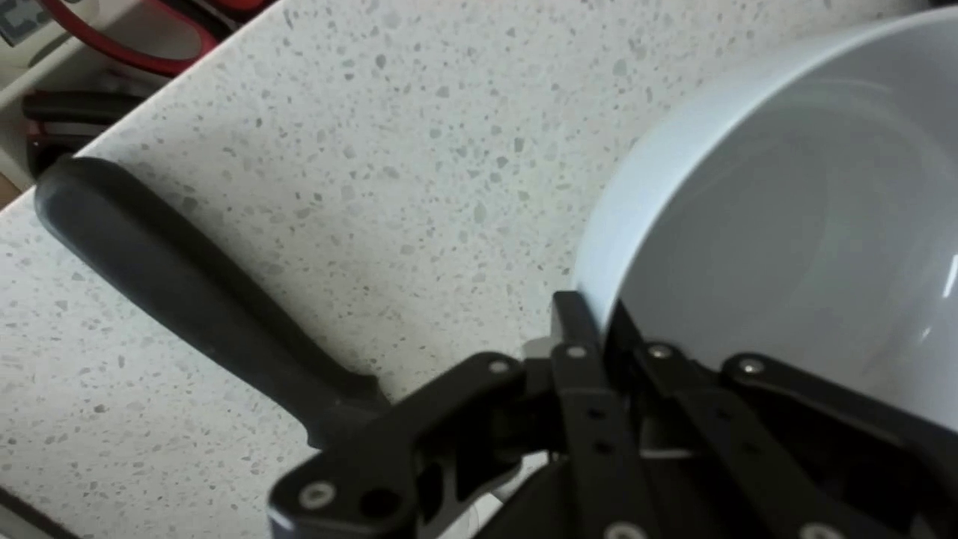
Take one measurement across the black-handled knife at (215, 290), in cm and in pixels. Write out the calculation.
Real size ≈ 2.8 cm
Edges: (178, 335), (236, 265)
Size in the image = √((236 − 178)² + (335 − 265)²) = 91 px
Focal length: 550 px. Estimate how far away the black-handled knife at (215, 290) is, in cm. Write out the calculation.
Depth = focal length × real size / size in the image = 550 × 2.8 / 91 = 16.9 cm
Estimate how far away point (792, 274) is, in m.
0.223
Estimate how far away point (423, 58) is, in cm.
17.6
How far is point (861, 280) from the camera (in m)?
0.218
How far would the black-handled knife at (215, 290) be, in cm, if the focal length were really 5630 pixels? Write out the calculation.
Depth = focal length × real size / size in the image = 5630 × 2.8 / 91 = 173.2 cm
